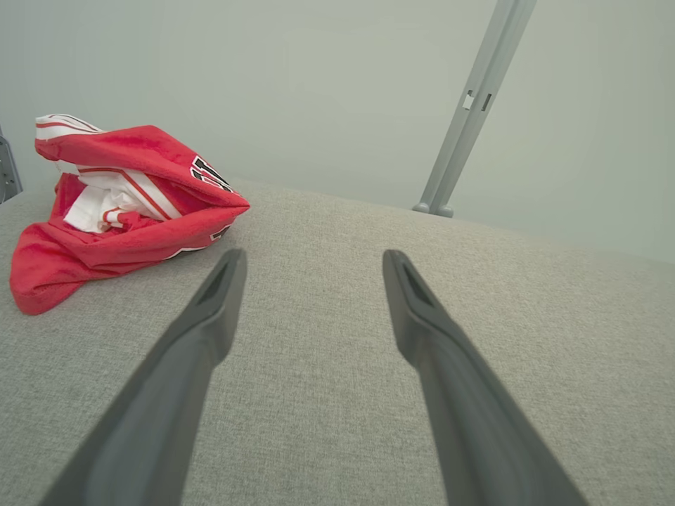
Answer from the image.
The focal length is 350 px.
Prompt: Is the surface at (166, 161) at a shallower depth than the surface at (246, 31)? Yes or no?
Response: Yes

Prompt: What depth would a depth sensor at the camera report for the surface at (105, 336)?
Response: 20.4 cm

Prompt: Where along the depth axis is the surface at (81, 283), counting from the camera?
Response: 22.5 cm

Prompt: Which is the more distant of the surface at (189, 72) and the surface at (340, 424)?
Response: The surface at (189, 72)

